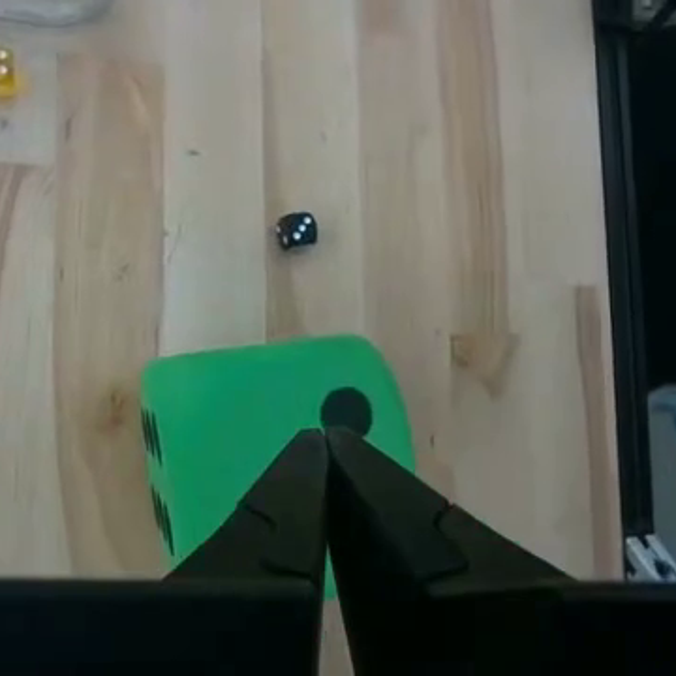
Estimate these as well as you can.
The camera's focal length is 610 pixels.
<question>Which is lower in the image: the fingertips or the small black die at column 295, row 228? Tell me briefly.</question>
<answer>In the image, the fingertips appear lower than the small black die at column 295, row 228.</answer>
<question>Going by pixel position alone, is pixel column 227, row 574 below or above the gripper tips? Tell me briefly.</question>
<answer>Pixel column 227, row 574 appears below the gripper tips in the image.</answer>
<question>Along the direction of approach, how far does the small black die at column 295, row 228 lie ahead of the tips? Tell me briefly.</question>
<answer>Around 6 inches to go.</answer>
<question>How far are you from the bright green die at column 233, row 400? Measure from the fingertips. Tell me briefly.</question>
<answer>3 inches from the fingertips.</answer>
